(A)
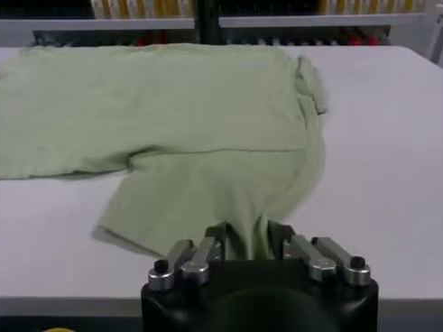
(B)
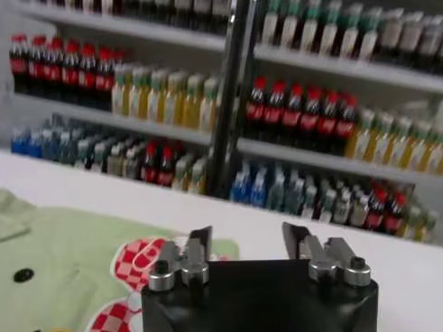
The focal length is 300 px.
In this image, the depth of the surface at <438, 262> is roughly 0.41 meters.
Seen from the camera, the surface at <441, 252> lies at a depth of 0.44 meters.
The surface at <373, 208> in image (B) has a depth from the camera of 1.17 meters.
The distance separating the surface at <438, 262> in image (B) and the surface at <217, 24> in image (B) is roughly 1.06 meters.
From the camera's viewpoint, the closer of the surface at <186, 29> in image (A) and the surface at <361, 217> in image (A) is the surface at <361, 217> in image (A).
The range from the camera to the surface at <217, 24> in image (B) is 1.15 meters.
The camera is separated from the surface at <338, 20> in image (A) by 1.27 meters.
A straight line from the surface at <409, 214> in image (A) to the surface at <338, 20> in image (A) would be 1.23 meters long.
